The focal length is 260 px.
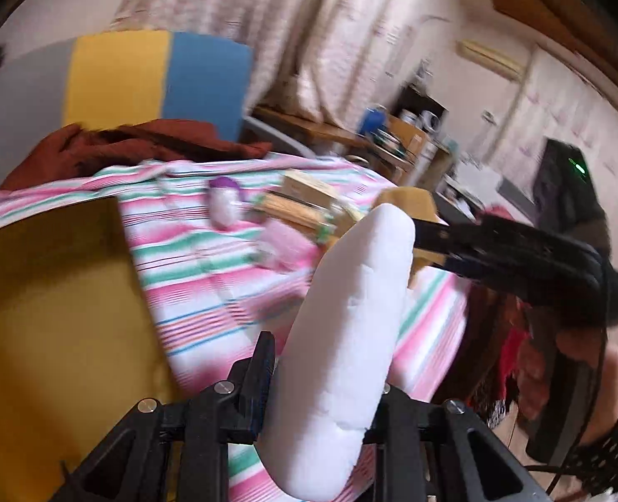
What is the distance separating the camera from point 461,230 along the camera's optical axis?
14.6 centimetres

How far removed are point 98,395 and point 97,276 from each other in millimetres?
124

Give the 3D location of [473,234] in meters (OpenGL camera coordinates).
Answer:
(0.102, 0.012, -0.135)

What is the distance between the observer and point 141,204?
0.30 meters

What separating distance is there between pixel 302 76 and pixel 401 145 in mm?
1126

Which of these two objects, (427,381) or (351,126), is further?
(351,126)

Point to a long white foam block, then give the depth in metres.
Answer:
(348, 341), 0.066 metres

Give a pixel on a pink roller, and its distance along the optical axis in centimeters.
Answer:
(281, 245), 29.6 centimeters

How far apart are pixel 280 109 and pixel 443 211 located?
2082 millimetres

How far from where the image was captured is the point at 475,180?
95.54 inches

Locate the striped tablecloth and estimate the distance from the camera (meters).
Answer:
(206,278), 0.243 meters

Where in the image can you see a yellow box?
[56,334]

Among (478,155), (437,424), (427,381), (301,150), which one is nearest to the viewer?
(437,424)

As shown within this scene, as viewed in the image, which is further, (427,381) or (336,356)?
(427,381)

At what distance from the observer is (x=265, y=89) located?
1.14m

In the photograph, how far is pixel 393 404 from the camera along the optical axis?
0.215 ft

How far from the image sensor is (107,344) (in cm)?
15.0

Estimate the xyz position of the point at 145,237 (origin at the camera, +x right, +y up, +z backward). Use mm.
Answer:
(-190, 19, -255)

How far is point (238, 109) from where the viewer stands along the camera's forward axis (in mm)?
960

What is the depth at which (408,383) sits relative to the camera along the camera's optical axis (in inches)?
8.89

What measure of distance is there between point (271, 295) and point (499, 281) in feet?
0.73
